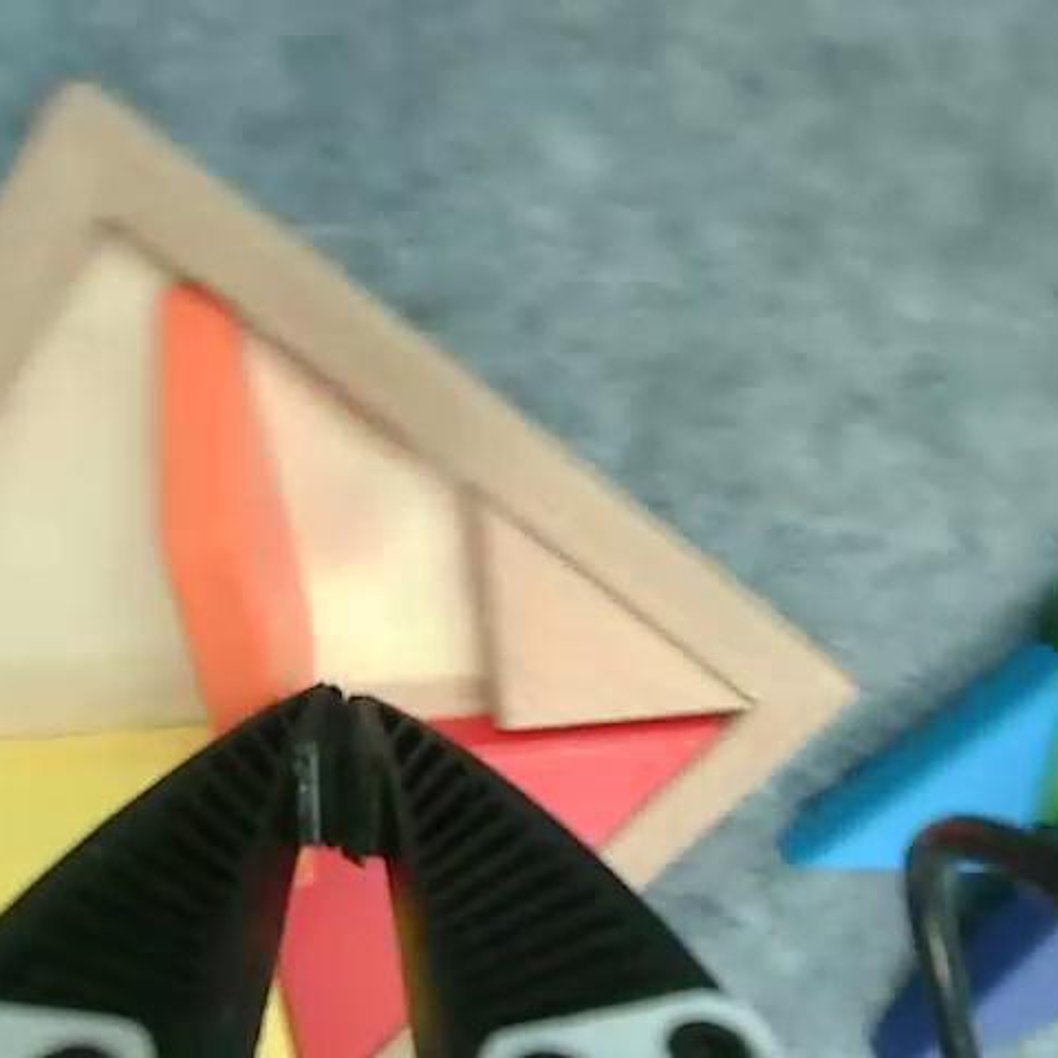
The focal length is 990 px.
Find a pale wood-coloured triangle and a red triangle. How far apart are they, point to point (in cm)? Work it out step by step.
Pale wood-coloured triangle: pixel (576, 660), depth ≈ 13.3 cm
Red triangle: pixel (591, 772), depth ≈ 13.8 cm
Difference in the image plane ≈ 1.7 cm
Depth difference = 13.8 - 13.3 = 0.5 cm
Straight-line distance = √(difference in the image plane² + depth difference²) = √(1.7² + 0.5²) = 1.8 cm
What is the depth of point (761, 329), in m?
0.124
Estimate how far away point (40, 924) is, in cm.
8.4
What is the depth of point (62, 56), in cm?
11.4
